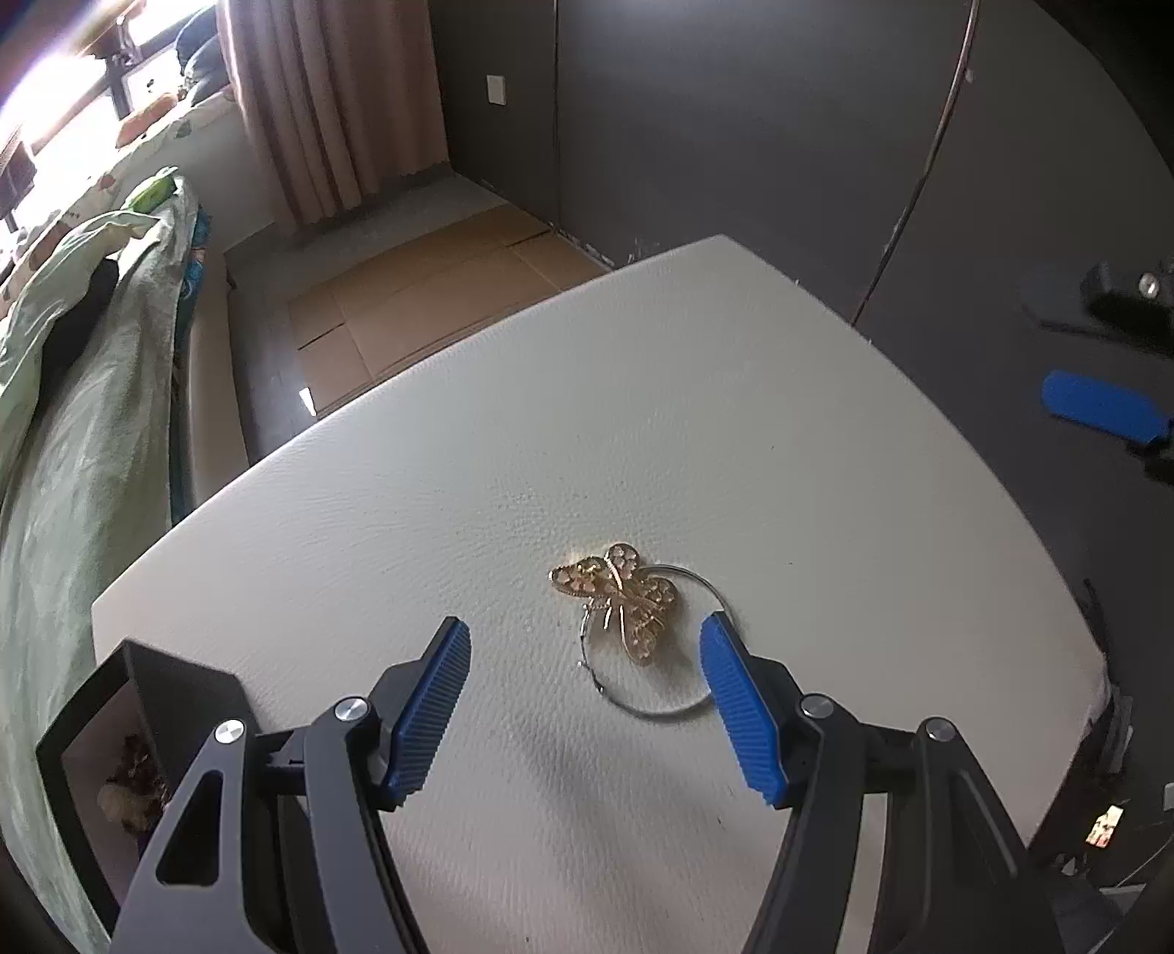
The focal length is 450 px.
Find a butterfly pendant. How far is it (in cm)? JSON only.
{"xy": [609, 581], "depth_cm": 14.7}
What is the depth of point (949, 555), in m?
0.149
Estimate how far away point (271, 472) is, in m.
0.163
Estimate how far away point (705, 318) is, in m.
0.204
